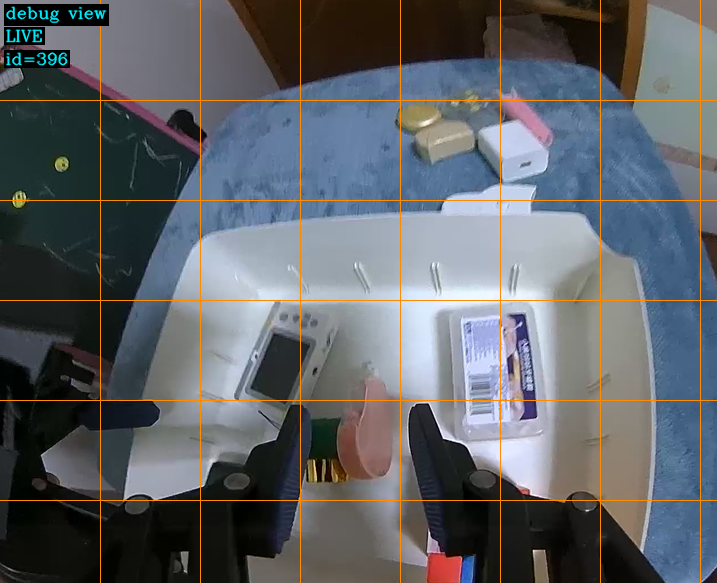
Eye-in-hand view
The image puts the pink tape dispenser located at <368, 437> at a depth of twenty centimetres.
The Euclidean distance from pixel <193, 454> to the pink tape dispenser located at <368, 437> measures sixteen centimetres.
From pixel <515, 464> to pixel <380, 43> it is one hundred fifty centimetres.
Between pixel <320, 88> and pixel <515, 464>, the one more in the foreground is pixel <515, 464>.
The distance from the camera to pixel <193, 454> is twenty-four centimetres.
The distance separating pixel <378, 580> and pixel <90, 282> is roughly sixty centimetres.
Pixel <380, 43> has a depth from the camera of one hundred sixteen centimetres.
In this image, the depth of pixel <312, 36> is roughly one hundred sixteen centimetres.
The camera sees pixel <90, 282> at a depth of forty-six centimetres.
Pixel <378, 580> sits seventeen centimetres from the camera.
